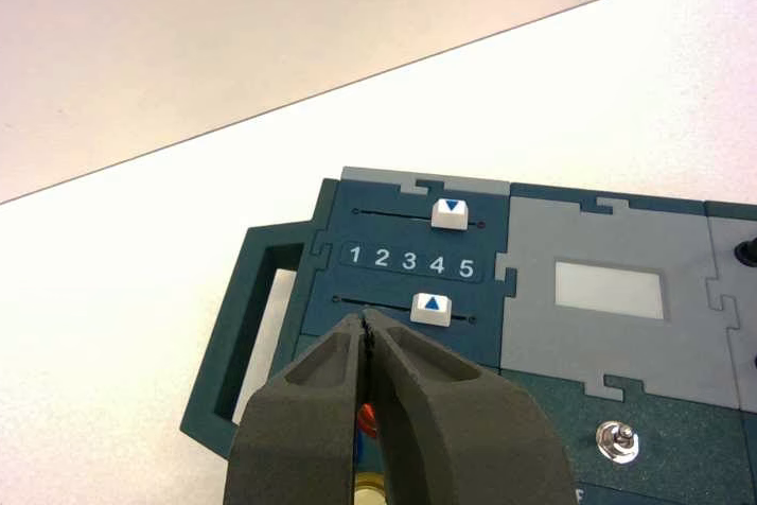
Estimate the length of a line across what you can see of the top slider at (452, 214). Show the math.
Actual span: about 1.9 cm
Opposite edges: (432, 213), (468, 216)
Span in pixels = sqrt((468 - 432)^2 + (216 - 213)^2) = 36 px
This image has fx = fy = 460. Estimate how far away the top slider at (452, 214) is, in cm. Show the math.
Distance from the camera = focal length * actual span / span in pixels = 460 * 1.9 / 36 = 24.3 cm
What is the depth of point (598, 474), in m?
0.19
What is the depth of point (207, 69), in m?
0.39
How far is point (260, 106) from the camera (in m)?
0.43
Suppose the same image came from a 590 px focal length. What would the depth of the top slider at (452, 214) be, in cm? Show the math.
Distance from the camera = focal length * actual span / span in pixels = 590 * 1.9 / 36 = 31.1 cm
